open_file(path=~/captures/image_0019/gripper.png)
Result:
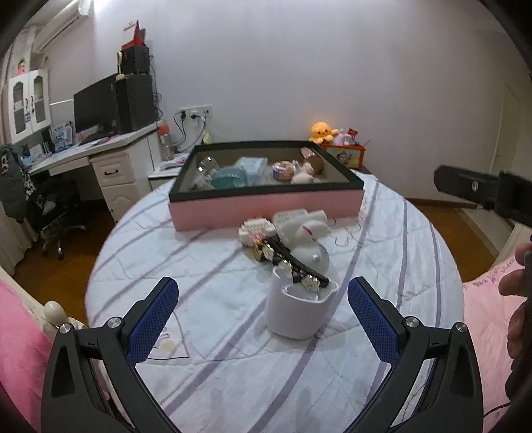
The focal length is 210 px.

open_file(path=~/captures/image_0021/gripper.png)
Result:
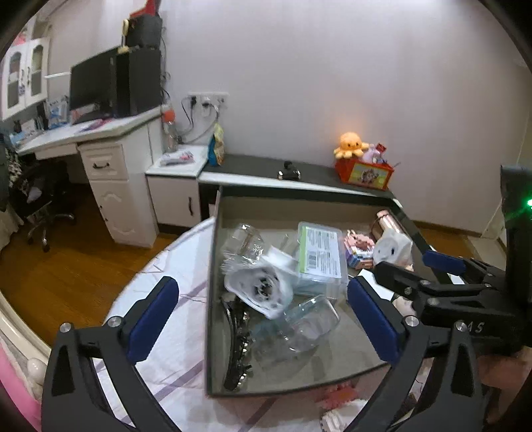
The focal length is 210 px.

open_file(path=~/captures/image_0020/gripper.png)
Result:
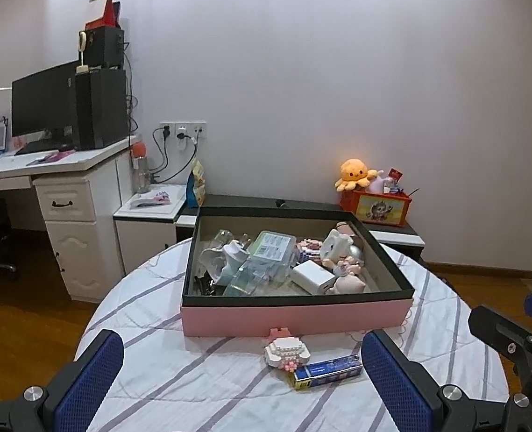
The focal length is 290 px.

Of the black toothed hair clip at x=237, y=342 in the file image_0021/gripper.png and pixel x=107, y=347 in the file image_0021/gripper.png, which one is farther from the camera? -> black toothed hair clip at x=237, y=342 in the file image_0021/gripper.png
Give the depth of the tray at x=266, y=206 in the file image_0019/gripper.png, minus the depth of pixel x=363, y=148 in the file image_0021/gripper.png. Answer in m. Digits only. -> -0.760
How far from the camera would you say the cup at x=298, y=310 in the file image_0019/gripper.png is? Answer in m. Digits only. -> 0.139
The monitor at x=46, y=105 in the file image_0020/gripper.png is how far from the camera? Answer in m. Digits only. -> 1.133
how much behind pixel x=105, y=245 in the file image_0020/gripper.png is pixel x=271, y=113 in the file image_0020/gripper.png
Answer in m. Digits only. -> 0.262
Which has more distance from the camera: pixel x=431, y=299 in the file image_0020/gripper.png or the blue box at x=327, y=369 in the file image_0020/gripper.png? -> pixel x=431, y=299 in the file image_0020/gripper.png
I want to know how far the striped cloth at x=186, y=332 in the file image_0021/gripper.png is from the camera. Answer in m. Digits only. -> 0.163
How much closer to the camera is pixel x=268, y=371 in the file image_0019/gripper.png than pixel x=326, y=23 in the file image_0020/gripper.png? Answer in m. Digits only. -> 1.058
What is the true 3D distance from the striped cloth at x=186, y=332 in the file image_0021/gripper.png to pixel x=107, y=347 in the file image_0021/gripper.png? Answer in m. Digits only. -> 0.134
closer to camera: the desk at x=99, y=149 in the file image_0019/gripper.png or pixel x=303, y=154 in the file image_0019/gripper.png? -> pixel x=303, y=154 in the file image_0019/gripper.png
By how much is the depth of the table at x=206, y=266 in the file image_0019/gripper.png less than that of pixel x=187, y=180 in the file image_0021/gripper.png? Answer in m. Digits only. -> 0.745
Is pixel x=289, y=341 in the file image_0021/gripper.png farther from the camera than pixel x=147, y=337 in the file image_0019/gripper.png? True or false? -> true
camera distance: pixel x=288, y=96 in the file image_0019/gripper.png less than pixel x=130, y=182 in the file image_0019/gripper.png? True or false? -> false
